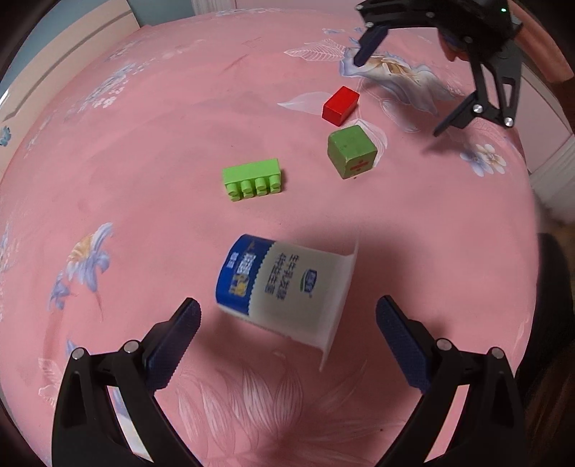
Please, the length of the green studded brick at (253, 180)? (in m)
Approximately 0.04 meters.
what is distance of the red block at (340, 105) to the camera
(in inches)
Maybe 7 inches.
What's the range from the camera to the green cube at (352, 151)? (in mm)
It's roughly 151 millimeters from the lens.
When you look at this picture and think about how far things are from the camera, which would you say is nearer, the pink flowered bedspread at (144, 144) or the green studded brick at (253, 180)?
Pretty sure it's the green studded brick.
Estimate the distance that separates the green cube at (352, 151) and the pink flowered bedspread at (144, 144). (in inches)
9 inches
